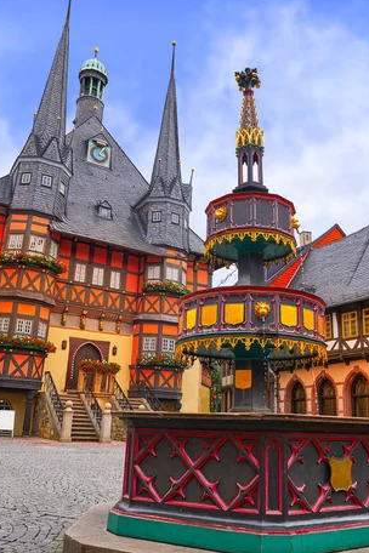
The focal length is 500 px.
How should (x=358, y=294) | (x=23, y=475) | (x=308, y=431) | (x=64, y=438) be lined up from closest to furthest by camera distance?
(x=308, y=431) < (x=23, y=475) < (x=64, y=438) < (x=358, y=294)

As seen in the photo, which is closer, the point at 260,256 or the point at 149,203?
the point at 260,256

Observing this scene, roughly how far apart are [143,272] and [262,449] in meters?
25.9

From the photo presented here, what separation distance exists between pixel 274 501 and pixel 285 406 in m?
26.7

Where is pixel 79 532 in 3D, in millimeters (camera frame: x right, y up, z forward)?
(-1025, -2512, 4919)

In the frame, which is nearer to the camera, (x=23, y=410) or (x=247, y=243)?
(x=247, y=243)

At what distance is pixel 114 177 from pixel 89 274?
30.7 feet

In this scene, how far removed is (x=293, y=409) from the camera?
29706mm

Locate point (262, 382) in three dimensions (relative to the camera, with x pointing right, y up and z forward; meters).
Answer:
(1.21, -1.64, 7.63)

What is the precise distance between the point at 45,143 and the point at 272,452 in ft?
87.6

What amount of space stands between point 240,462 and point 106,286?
25.0 metres

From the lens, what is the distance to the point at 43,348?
2474 centimetres

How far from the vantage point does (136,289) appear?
1185 inches

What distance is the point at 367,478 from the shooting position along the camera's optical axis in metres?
5.05

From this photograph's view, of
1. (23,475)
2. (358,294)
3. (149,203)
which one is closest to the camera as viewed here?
(23,475)

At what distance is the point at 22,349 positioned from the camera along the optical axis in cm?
2434

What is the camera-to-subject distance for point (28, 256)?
2521cm

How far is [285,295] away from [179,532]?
3565mm

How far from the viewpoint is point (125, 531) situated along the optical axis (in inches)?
193

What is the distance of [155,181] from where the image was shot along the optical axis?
32.1 meters

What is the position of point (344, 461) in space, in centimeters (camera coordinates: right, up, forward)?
(157, -182, 483)

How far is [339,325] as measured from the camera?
2612cm

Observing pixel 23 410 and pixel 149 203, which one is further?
pixel 149 203
